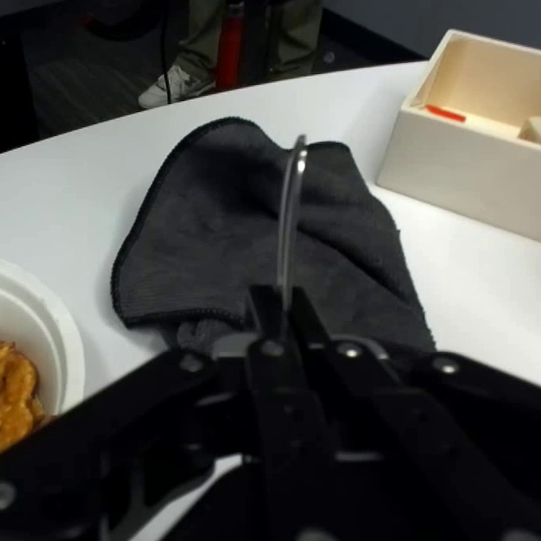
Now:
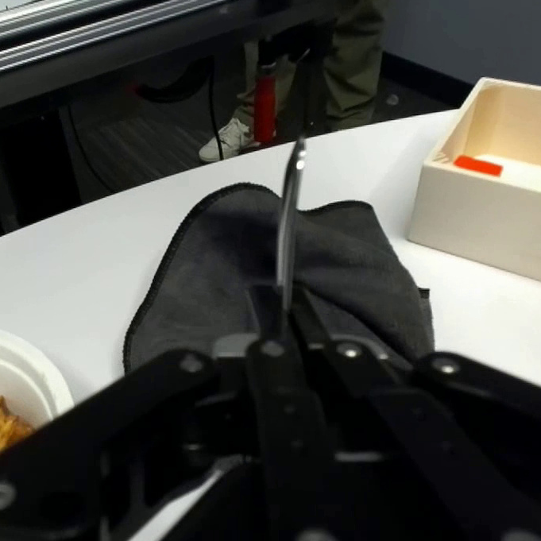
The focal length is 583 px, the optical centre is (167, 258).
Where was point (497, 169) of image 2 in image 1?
[461, 119]
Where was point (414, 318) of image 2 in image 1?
[396, 253]
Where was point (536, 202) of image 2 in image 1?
[501, 150]
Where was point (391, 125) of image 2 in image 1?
[354, 74]
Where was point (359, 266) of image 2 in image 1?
[344, 203]
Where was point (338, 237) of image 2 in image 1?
[324, 175]
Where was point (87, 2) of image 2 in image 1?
out of view
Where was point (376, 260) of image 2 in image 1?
[360, 199]
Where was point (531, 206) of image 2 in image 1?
[496, 154]
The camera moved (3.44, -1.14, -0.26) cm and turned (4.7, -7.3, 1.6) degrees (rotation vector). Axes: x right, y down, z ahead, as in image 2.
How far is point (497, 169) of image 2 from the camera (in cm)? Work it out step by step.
Match in image 1: (461, 119)
Lens distortion: small
Without the rotation = (461, 119) rotated by (-4.7, 7.3, -1.6) degrees = (551, 150)
Disparity in x = 551 - 497 = 54 px
Pixels from centre = 551 - 167 = 384 px
Depth = (focal length × move right - pixels from centre × move ahead) / disparity = (583 × 3.44 - 384 × (-0.26)) / 54 = (2005.52 - (-99.84)) / 54 = 2105.36 / 54 = 39.0 cm
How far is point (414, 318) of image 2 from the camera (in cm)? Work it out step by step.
Match in image 1: (396, 253)
Lens distortion: small
Without the rotation = (396, 253) rotated by (-4.7, 7.3, -1.6) degrees = (488, 294)
Disparity in x = 488 - 414 = 74 px
Pixels from centre = 488 - 167 = 321 px
Depth = (focal length × move right - pixels from centre × move ahead) / disparity = (583 × 3.44 - 321 × (-0.26)) / 74 = (2005.52 - (-83.46)) / 74 = 2088.98 / 74 = 28.2 cm
